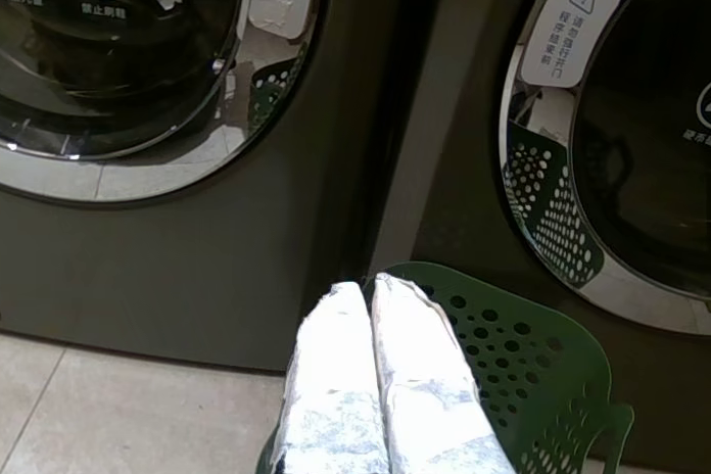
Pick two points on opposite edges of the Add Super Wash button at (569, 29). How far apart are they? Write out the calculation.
Physical span ~ 5.0 cm
Edge pixels: (539, 15), (595, 42)
Span in pixels = sqrt((595 - 539)**2 + (42 - 15)**2) = 62 px
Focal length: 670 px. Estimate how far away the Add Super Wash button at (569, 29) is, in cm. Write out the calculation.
Distance from the camera = focal length * physical span / span in pixels = 670 * 5.0 / 62 = 54.0 cm
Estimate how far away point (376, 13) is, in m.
0.595
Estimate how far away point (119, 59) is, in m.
0.645
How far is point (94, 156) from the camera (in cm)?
71.0
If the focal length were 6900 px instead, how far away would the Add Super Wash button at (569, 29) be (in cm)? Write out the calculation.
Distance from the camera = focal length * physical span / span in pixels = 6900 * 5.0 / 62 = 556.5 cm
